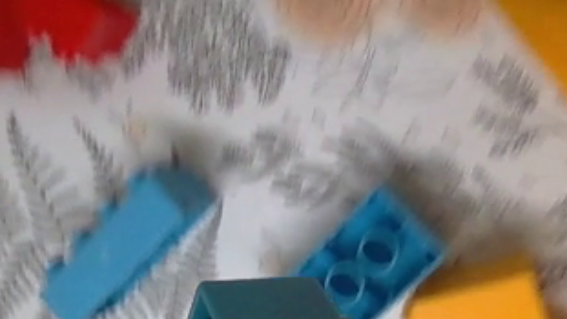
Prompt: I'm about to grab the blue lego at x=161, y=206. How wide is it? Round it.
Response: Roughly 1 inch.

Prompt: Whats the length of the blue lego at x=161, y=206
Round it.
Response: Roughly 3 inches.

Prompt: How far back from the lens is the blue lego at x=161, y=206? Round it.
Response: Roughly 9 inches.

